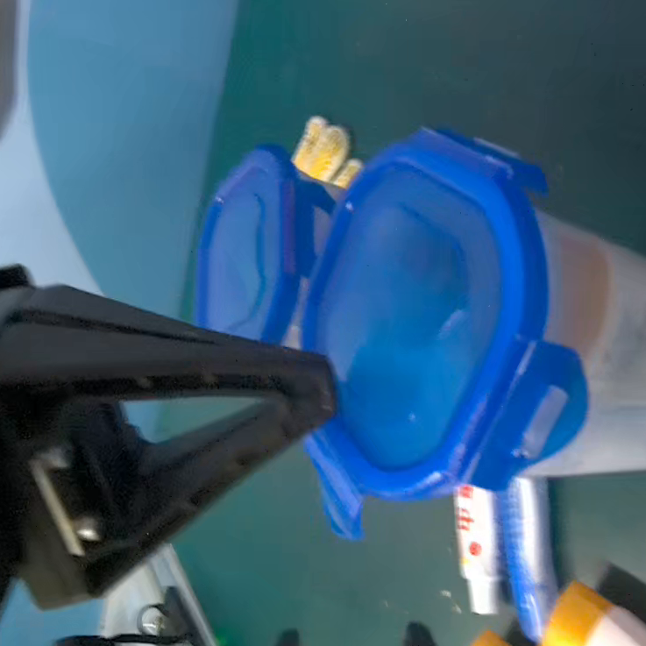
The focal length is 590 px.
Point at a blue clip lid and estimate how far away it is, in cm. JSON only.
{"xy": [464, 399], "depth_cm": 13.1}
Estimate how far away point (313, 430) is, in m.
0.156
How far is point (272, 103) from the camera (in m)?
0.579
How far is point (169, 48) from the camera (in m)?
0.679
